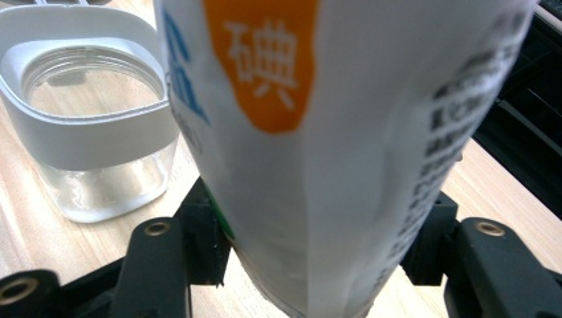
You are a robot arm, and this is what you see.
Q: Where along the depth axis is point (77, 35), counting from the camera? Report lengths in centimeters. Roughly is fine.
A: Somewhere near 15 cm.
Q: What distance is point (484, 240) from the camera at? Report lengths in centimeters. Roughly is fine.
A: I'd estimate 6 cm.
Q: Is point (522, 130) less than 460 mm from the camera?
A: Nope.
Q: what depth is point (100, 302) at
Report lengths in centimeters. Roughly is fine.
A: It's roughly 6 cm from the lens.
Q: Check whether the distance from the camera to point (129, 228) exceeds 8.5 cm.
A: Yep.
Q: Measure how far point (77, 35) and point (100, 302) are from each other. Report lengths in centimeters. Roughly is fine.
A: Around 15 cm, point to point.
